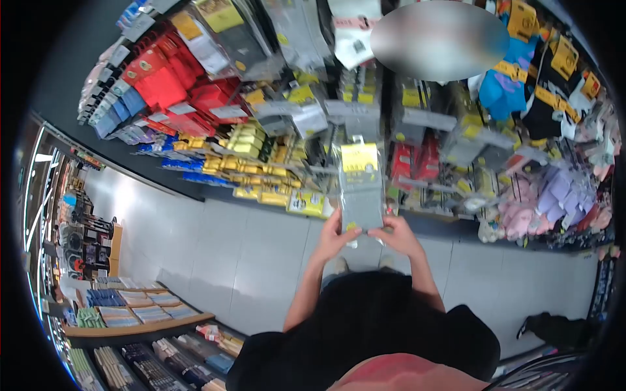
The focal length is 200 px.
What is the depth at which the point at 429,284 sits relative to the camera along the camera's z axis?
0.396m

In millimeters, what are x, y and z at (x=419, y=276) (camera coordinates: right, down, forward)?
(227, 180, 405)

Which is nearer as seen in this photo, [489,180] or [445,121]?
[445,121]

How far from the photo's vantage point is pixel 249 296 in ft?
4.836

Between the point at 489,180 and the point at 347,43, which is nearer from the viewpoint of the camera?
the point at 347,43

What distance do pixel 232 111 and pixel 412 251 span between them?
536 mm

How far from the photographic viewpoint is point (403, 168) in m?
0.791

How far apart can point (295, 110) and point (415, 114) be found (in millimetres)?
234

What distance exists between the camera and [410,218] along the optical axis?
154.2 cm

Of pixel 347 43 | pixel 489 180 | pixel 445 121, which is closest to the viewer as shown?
pixel 347 43

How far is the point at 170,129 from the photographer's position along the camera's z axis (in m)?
0.718

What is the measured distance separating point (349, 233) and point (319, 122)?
1.181ft

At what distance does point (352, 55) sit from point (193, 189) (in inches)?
87.71

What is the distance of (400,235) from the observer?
0.415 metres

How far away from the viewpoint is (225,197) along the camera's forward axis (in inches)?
71.24

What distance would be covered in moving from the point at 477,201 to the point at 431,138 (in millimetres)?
375

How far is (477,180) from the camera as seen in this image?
637mm

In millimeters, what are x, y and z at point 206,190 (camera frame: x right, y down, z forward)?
(-1234, -103, 1862)

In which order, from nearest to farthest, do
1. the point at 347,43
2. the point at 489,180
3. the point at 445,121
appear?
the point at 347,43 → the point at 445,121 → the point at 489,180

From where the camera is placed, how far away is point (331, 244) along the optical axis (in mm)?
431

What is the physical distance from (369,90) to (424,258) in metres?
0.428

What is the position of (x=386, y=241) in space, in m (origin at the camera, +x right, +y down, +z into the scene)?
(0.142, 0.093, 0.422)

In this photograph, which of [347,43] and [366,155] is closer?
[347,43]
